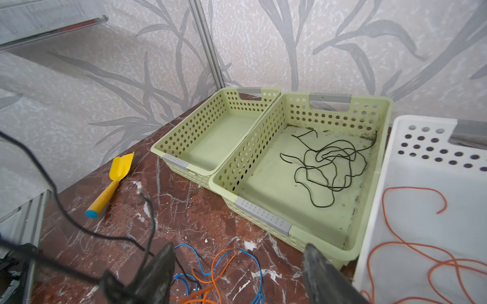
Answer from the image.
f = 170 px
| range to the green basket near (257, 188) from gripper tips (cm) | 25 |
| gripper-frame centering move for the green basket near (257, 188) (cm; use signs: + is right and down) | (4, 12) |
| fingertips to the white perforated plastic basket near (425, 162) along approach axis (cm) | 18 |
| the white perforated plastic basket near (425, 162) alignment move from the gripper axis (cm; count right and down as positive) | (30, 5) |
